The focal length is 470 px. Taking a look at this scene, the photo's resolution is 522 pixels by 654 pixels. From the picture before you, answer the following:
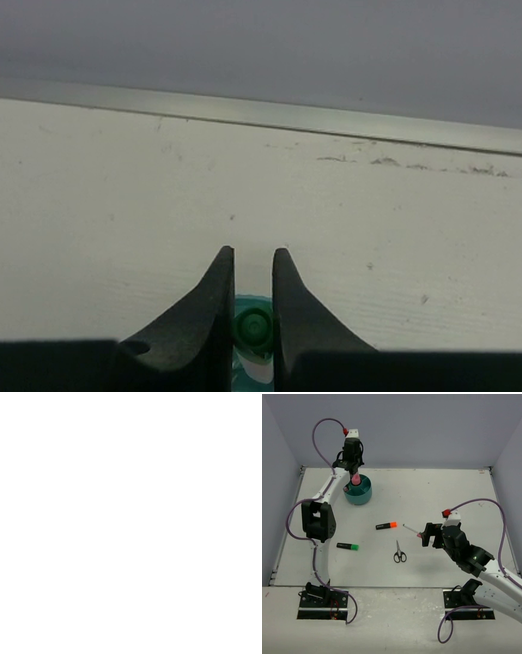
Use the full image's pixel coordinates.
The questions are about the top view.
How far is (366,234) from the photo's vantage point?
13.36 inches

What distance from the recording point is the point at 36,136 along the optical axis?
1.213 feet

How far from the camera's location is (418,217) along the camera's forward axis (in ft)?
1.119

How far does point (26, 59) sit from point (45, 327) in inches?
8.18

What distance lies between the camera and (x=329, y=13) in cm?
27.8

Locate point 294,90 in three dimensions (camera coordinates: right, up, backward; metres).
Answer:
(0.026, 0.082, -0.364)

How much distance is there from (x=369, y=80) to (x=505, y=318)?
19.4cm

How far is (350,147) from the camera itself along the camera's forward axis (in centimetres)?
35.8

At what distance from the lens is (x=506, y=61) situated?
29.3 centimetres

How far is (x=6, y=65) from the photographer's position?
0.387m

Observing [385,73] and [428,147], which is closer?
[385,73]

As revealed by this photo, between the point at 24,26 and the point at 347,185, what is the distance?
256 millimetres

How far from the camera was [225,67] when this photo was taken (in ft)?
1.138

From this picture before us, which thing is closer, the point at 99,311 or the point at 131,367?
the point at 131,367

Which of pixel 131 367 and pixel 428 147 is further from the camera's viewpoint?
pixel 428 147

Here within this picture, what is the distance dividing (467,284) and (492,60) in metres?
0.154

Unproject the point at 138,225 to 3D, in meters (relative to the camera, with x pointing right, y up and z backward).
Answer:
(-0.090, -0.022, -0.348)

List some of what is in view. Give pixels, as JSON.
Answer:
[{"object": "green marker cap", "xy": [251, 326]}]
